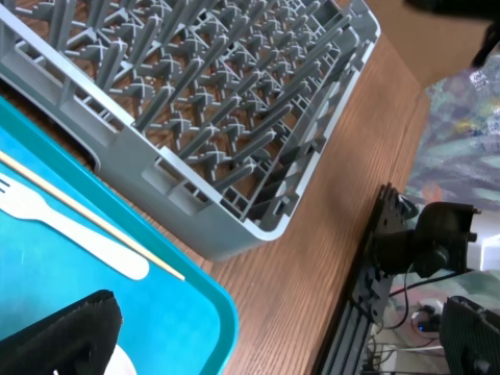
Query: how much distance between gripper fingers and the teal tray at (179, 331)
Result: 11 inches.
